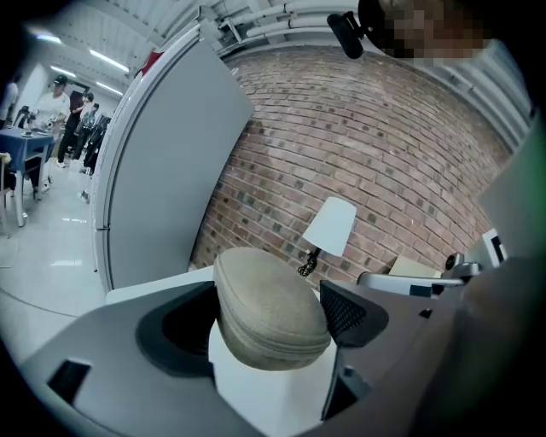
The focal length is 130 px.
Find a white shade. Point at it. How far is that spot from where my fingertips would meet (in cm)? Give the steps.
Where the fingertips would meet: at (280, 277), depth ≈ 11.0 cm
White shade: at (328, 231), depth ≈ 39.3 cm
Ahead = object depth − fingertip depth = 39.3 − 11.0 = 28.3 cm
Right of the fingertips ≈ 17.5 cm
Down from the fingertips ≈ -1.1 cm
Straight-line distance = √(ahead² + right² + down²) = √(28.3² + 17.5² + (-1.1)²) = 33.3 cm
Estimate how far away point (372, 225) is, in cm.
47.8
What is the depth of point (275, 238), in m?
0.636
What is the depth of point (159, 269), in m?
0.577
